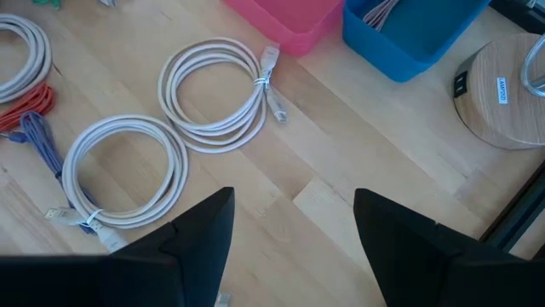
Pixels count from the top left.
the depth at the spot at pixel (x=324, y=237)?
33.3 cm
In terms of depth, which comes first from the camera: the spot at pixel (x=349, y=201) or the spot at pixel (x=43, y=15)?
the spot at pixel (x=349, y=201)
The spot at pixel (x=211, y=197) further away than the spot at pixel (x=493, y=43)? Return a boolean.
false
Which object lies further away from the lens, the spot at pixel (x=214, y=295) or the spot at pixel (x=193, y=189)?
the spot at pixel (x=193, y=189)
